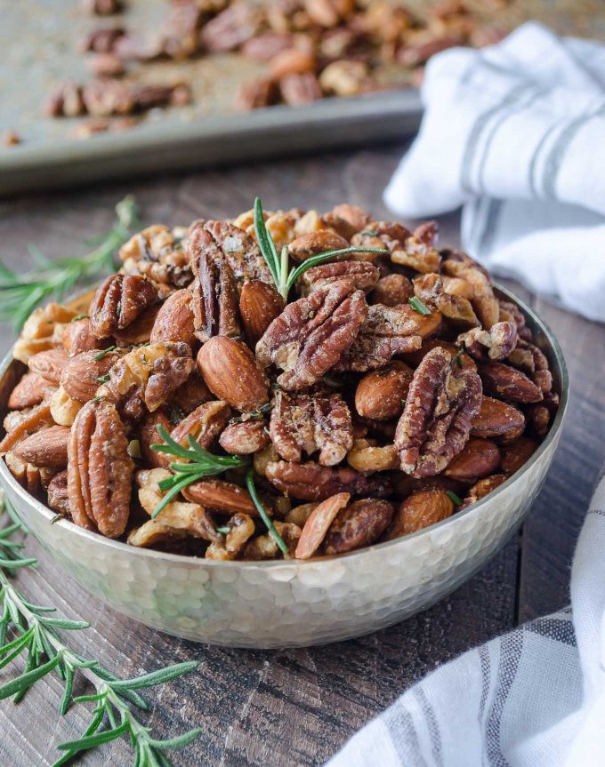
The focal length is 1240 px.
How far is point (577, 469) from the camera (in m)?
0.398
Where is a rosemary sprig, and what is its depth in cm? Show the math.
Location: (283, 258)
Opposite edges: (258, 245), (388, 254)
Span in the image = √((388 − 258)² + (254 − 245)²) = 130 px
Physical span ≈ 3.5 cm
Depth = focal length × physical span ÷ span in the image = 1240 × 3.5 ÷ 130 = 33.4 cm
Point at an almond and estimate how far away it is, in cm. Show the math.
Location: (233, 373)
Opposite edges: (206, 341), (260, 405)
Span in the image = √((260 − 206)² + (405 − 341)²) = 84 px
Physical span ≈ 2.1 cm
Depth = focal length × physical span ÷ span in the image = 1240 × 2.1 ÷ 84 = 31.0 cm
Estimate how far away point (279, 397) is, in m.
0.315
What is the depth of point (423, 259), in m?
0.346
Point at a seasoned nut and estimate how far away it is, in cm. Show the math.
Location: (100, 470)
Opposite edges: (96, 403), (103, 534)
Span in the image = √((103 − 96)² + (534 − 403)²) = 131 px
Physical span ≈ 3.3 cm
Depth = focal length × physical span ÷ span in the image = 1240 × 3.3 ÷ 131 = 31.2 cm
